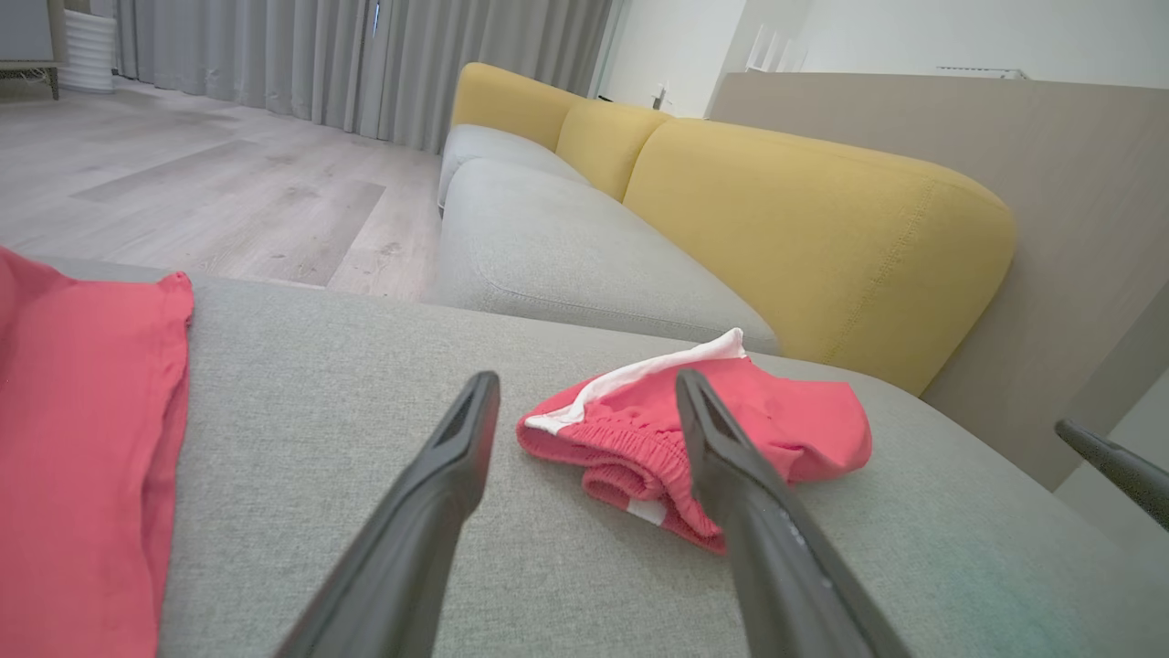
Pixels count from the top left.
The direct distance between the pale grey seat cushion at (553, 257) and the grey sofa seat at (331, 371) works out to 468 millimetres.
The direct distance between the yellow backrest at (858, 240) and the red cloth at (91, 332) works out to 898 millimetres.
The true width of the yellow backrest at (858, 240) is 407 millimetres.
